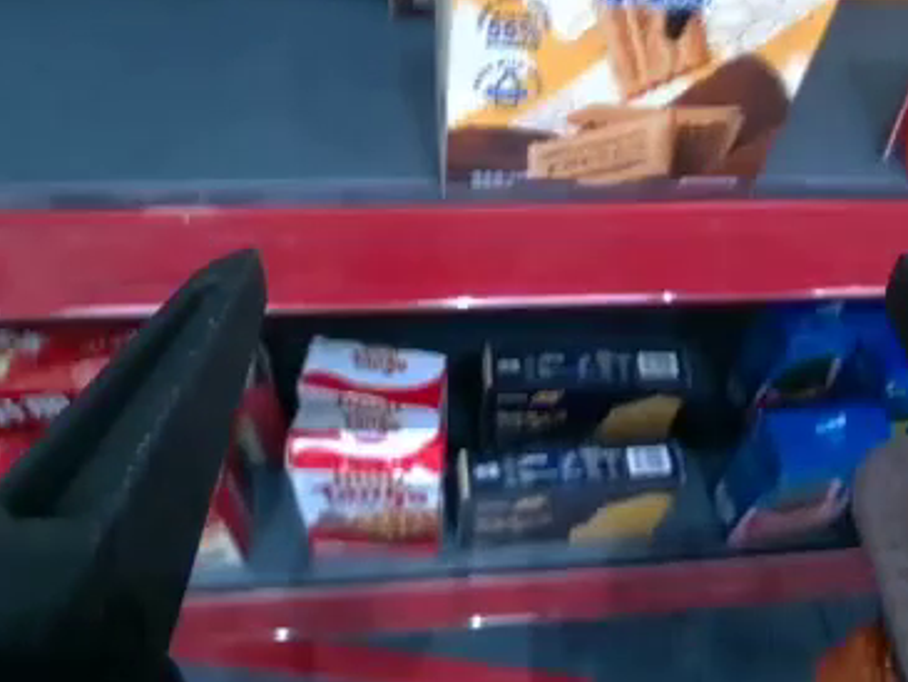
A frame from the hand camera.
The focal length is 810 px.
Q1. Longest visible extent of the dark box at x=590, y=494 (cm)?
A1. About 16.0 centimeters

Q2. Where along the depth axis is the dark box at x=590, y=494, counting from the camera (cm)?
A2. About 58.1 centimeters

